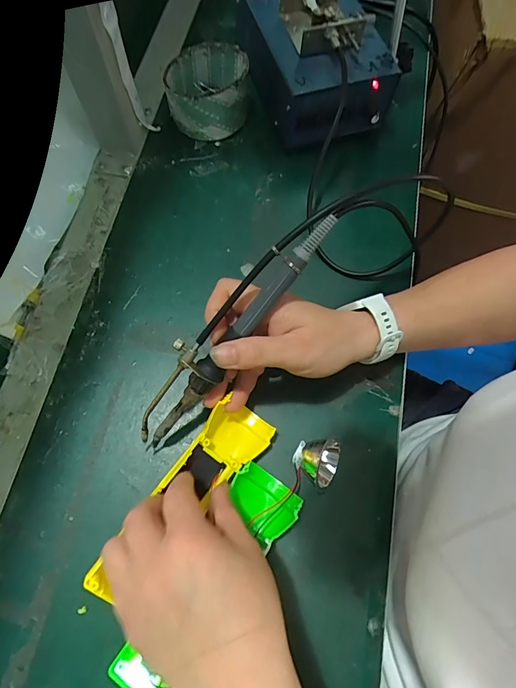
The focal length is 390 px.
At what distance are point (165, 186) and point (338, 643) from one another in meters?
0.428

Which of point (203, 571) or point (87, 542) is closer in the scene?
point (203, 571)

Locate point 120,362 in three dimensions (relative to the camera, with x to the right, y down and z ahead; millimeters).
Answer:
(-121, 16, 343)

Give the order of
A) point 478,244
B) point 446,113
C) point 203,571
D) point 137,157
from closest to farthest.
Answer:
point 203,571 < point 137,157 < point 446,113 < point 478,244

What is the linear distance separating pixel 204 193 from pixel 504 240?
606 mm

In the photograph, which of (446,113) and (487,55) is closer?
(487,55)

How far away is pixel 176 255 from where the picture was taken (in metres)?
0.381

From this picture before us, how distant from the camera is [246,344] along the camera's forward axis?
0.257 m

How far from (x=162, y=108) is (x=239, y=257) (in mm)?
201

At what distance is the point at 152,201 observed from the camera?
404mm

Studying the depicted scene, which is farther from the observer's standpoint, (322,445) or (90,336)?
(90,336)

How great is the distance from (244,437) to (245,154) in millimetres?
302

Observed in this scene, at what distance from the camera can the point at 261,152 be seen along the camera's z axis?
1.403 feet

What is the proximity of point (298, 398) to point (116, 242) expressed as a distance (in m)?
0.233

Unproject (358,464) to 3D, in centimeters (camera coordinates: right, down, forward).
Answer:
(8.3, 9.9, 32.2)

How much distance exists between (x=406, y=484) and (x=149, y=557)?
0.220 meters

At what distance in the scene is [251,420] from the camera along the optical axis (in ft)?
1.065

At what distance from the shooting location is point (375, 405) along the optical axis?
0.338 metres

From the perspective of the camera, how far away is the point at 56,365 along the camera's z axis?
13.44 inches

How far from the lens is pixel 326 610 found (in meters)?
0.284

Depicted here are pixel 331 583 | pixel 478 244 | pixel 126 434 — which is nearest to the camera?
pixel 331 583

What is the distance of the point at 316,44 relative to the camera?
1.203ft

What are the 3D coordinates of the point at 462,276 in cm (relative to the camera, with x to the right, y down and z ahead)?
(17.3, -5.7, 33.0)
